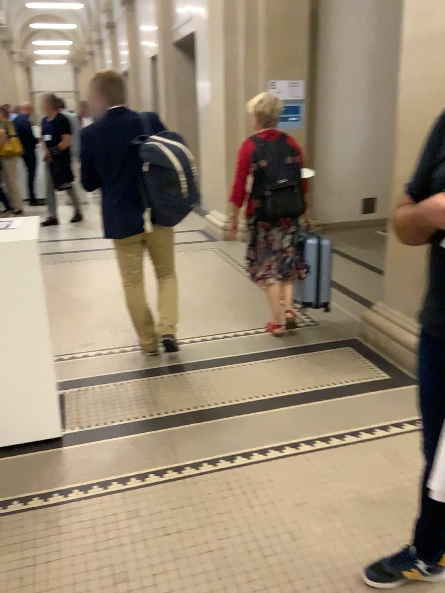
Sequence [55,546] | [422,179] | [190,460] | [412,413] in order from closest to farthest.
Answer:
[422,179], [55,546], [190,460], [412,413]

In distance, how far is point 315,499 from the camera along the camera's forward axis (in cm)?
224

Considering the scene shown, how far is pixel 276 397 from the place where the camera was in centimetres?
305

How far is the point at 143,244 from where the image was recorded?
3427mm

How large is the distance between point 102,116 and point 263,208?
1.09m

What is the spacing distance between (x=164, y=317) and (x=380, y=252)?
194cm

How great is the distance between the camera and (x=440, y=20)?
2.86 m

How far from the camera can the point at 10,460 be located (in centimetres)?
252

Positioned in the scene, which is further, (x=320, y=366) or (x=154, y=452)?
(x=320, y=366)

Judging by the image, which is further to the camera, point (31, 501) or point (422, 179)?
point (31, 501)

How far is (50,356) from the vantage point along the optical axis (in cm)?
257

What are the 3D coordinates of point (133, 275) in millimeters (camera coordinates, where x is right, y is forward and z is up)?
(-556, 3485, 130)

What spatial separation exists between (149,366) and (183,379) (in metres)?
0.28

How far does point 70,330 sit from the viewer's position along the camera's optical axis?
4.04 m

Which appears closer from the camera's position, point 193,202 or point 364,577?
point 364,577

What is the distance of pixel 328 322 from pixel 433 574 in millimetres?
2385

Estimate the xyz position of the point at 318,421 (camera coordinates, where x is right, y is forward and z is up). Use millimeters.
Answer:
(488, 2808, -635)

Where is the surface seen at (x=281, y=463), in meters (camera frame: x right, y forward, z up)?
(0.27, 2.49, -0.75)

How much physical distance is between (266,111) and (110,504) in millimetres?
2486

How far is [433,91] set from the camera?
2.95 meters

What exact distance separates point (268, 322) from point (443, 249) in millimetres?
2682

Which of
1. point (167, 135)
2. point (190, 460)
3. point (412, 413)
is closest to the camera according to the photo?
point (190, 460)

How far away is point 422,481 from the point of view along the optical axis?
5.66 feet
